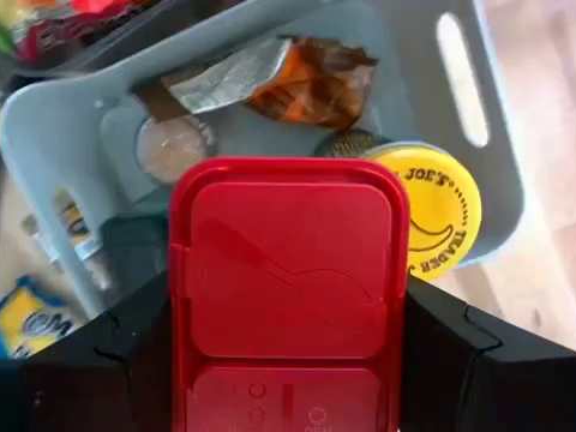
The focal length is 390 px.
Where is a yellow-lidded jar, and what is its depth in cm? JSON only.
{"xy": [441, 185], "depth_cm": 12.5}
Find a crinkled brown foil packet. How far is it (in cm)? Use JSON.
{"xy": [299, 78], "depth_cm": 18.8}
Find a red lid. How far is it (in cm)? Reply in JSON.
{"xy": [288, 226], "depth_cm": 7.4}
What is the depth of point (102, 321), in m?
0.07
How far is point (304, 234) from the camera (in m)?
0.07
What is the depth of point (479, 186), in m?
0.17
